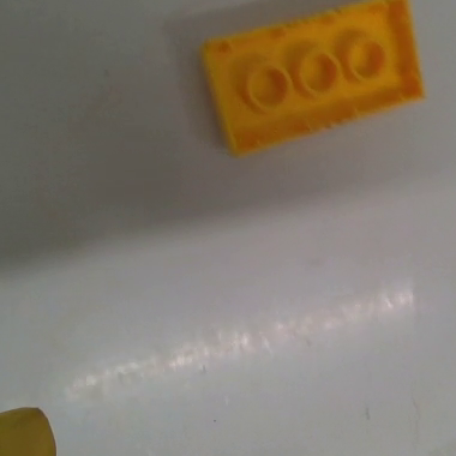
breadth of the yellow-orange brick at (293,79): 30 millimetres
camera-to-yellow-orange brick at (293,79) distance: 137 millimetres
